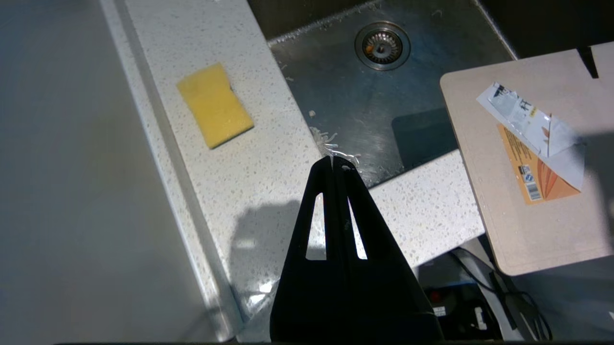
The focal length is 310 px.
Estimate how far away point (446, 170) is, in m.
0.36
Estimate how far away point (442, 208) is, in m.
0.35
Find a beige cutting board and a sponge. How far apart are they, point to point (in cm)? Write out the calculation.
Beige cutting board: at (550, 234), depth: about 34.3 cm
Sponge: at (222, 118), depth: about 35.8 cm
Gap in the image plane: about 39.0 cm
Depth gap = 35.8 - 34.3 = 1.5 cm
Distance = sqrt(gap in the image plane^2 + depth gap^2) = sqrt(39.0^2 + 1.5^2) = 39.0 cm
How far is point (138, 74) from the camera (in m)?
0.36
